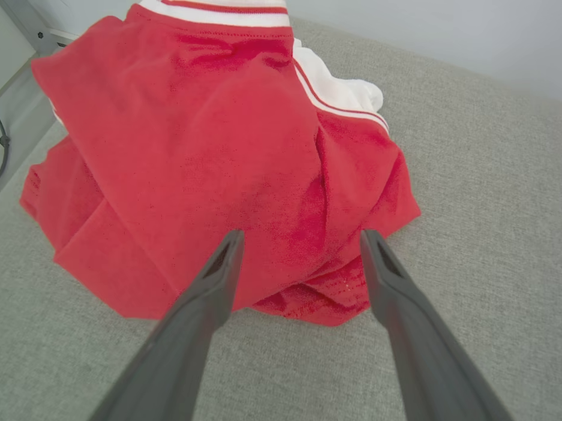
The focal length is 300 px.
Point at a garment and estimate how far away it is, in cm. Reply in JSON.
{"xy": [204, 150], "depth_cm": 14.1}
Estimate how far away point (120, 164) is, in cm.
13.7
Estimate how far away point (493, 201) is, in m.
0.18
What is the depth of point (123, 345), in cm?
15.3
